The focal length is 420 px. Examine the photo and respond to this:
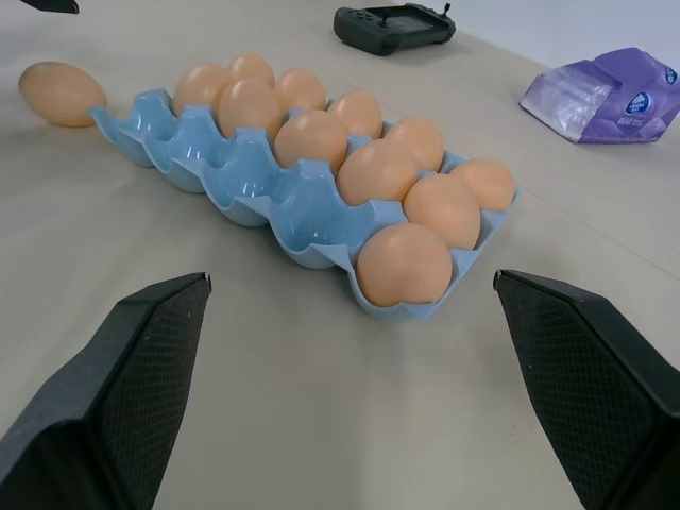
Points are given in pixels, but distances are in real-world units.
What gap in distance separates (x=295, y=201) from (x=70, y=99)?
0.600ft

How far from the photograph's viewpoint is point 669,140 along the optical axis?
462 mm

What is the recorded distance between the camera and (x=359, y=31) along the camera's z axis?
0.567 m

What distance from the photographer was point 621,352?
0.207 feet

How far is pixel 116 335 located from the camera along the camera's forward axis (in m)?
0.067

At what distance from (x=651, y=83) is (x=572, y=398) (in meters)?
0.521

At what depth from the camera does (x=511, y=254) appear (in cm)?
26.4

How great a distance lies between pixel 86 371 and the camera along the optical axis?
0.060 m

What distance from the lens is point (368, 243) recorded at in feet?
0.700

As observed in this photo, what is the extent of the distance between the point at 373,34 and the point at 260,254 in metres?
0.448

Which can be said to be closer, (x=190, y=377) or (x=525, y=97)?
(x=190, y=377)

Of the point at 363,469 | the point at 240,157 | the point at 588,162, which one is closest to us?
the point at 363,469

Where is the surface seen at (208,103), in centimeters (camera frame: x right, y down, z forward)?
(-8.5, -10.3, 28.6)

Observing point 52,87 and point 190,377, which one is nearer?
point 190,377

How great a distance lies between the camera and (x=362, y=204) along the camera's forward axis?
227 mm

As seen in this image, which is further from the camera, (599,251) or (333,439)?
(599,251)

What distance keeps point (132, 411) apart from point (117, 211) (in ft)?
0.678

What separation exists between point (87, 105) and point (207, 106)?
88 mm

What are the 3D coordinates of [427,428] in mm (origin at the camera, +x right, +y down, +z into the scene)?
(38, 70, 166)

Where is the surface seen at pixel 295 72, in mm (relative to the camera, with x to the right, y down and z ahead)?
(-28, -138, 318)

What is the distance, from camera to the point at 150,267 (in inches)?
8.33

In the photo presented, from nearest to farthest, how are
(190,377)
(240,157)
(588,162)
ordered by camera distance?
(190,377), (240,157), (588,162)

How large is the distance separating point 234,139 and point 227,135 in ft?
0.069
